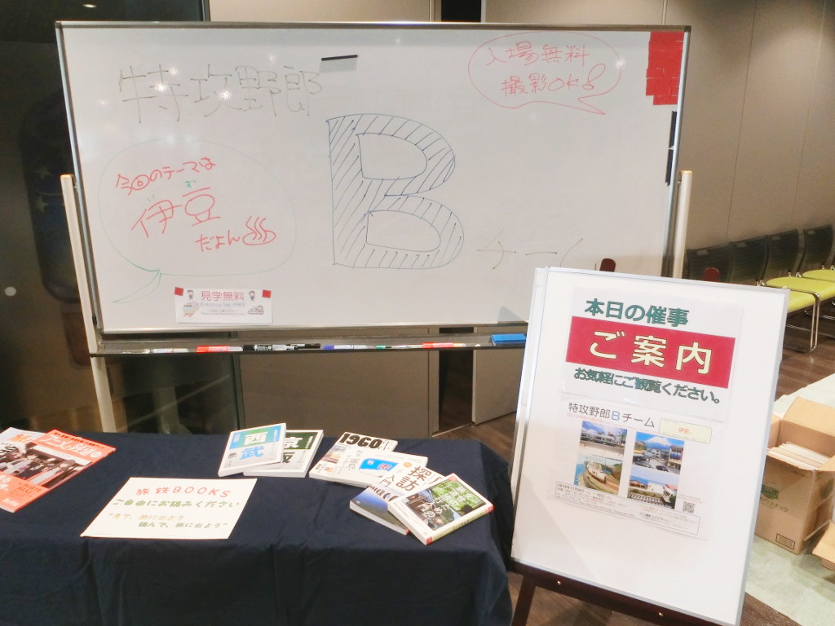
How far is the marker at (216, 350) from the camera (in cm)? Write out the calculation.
Edges: (195, 349), (242, 349)
Real size parallel to the image plane ≈ 14.8 cm
Apparent size = 242 - 195 = 47 px
Focal length ≈ 600 px
Distance = focal length * real size / apparent size = 600 * 14.8 / 47 = 188.9 cm
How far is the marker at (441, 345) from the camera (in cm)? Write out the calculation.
Edges: (421, 345), (465, 345)
Real size parallel to the image plane ≈ 13.9 cm
Apparent size = 465 - 421 = 44 px
Distance = focal length * real size / apparent size = 600 * 13.9 / 44 = 189.5 cm
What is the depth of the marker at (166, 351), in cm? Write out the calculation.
Edges: (143, 351), (189, 350)
Real size parallel to the image plane ≈ 14.2 cm
Apparent size = sqrt((189 - 143)^2 + (351 - 350)^2) = 46 px
Distance = focal length * real size / apparent size = 600 * 14.2 / 46 = 185.2 cm
